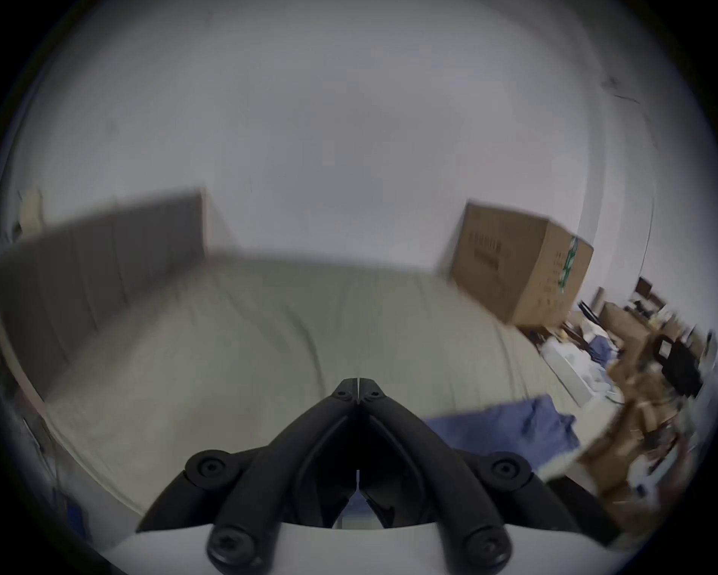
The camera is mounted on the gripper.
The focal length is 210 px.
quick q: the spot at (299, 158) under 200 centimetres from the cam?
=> yes
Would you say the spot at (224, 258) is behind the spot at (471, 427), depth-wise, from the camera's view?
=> yes
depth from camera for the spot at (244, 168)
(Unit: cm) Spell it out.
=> ninety-three centimetres
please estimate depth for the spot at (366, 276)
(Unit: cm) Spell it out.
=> ninety-five centimetres
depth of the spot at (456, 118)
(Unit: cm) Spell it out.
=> eighty-nine centimetres
